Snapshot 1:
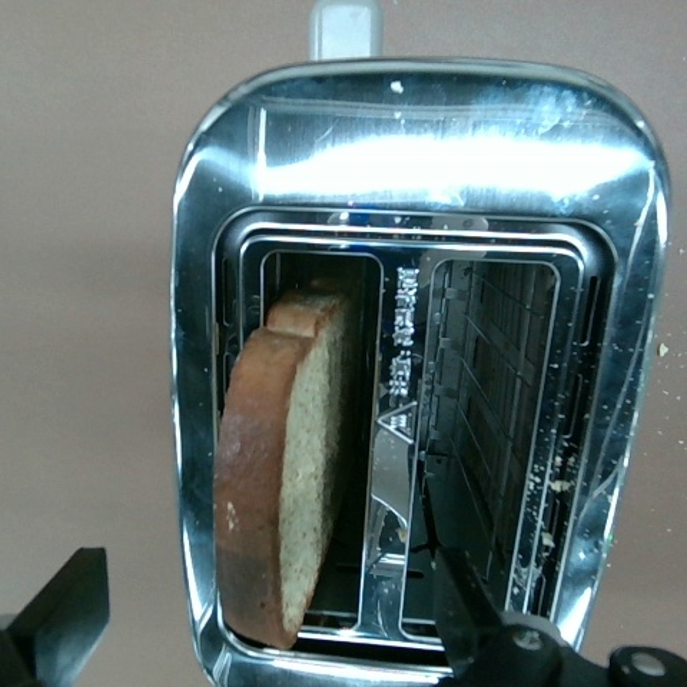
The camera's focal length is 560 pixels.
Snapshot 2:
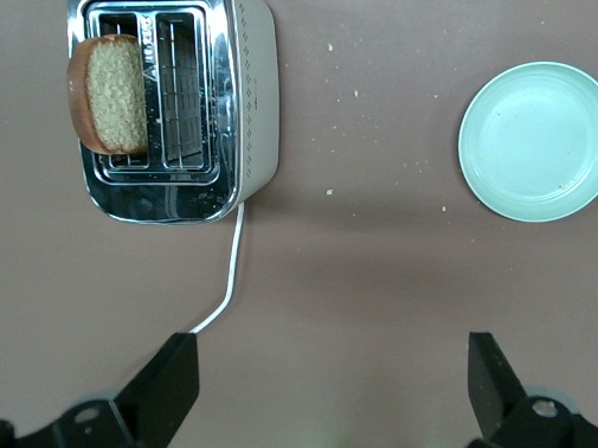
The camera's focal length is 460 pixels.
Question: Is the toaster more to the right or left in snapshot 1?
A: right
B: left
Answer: A

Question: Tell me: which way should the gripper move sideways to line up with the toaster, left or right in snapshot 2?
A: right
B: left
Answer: B

